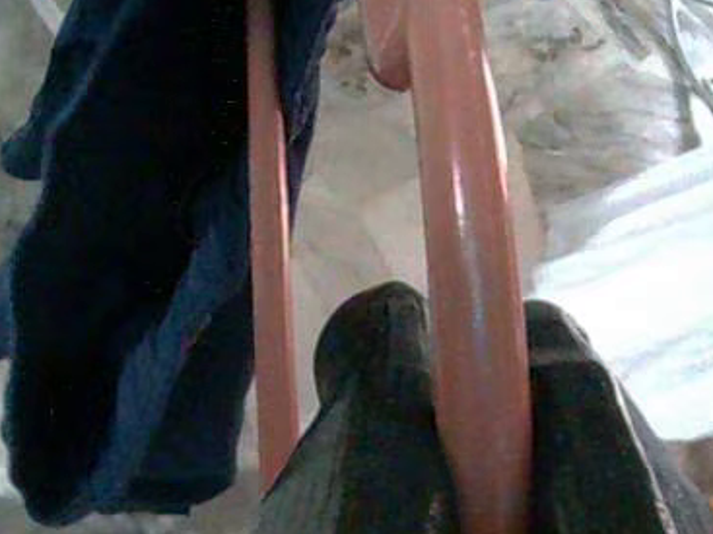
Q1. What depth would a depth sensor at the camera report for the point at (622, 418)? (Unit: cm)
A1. The point at (622, 418) sits about 6.3 centimetres away.

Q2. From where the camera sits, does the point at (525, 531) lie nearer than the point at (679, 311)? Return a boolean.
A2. true

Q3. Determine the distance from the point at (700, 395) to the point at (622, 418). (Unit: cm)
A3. Somewhere around 84.3 centimetres.

